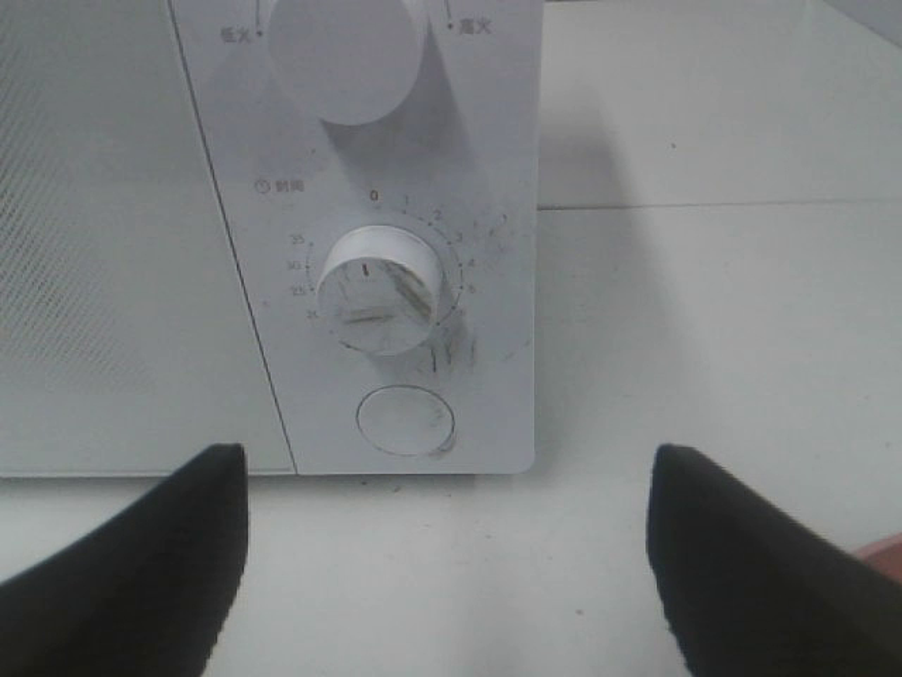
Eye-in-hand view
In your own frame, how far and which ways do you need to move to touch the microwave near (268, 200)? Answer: 52 mm to the left / 28 mm up / 106 mm forward
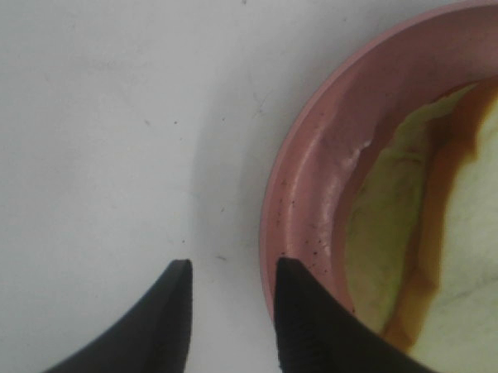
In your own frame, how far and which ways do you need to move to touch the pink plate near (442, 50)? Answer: 99 mm to the right / 60 mm up / 101 mm forward
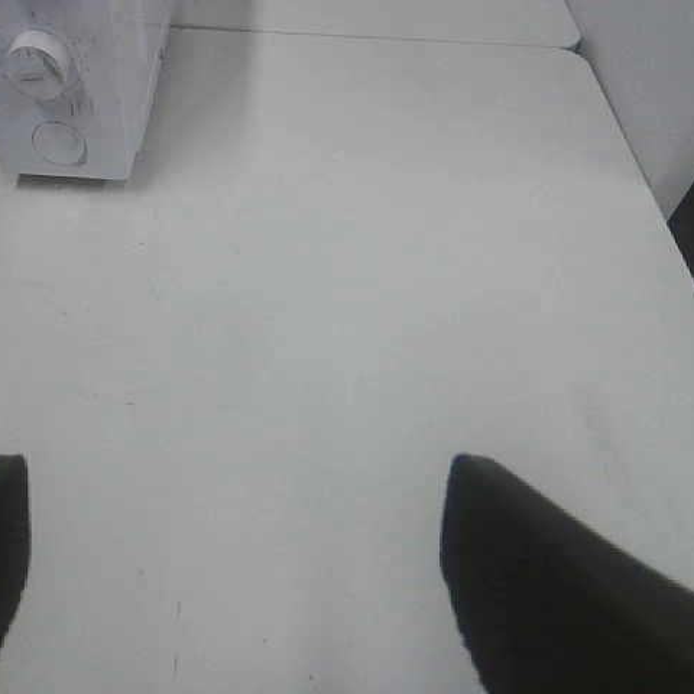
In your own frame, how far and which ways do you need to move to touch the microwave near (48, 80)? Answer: 109 mm to the left / 51 mm up / 363 mm forward
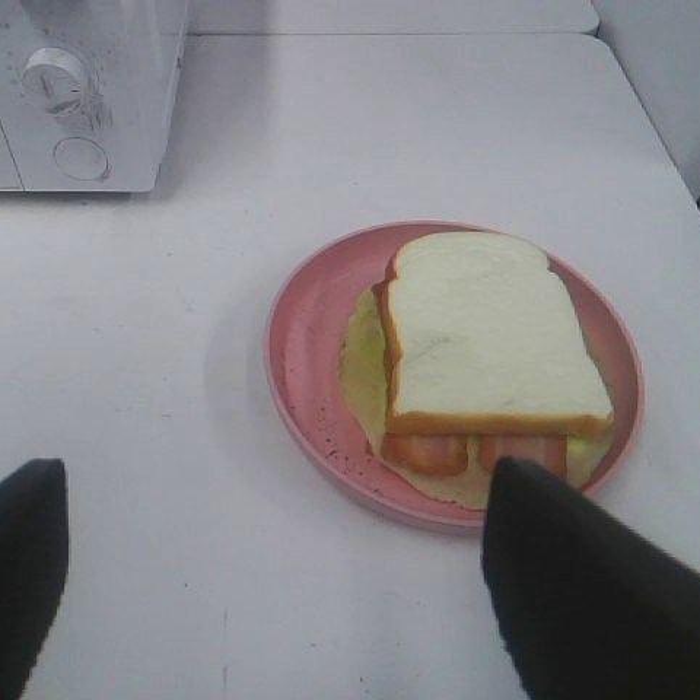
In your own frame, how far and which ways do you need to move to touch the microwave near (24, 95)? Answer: 152 mm to the left / 41 mm up / 384 mm forward
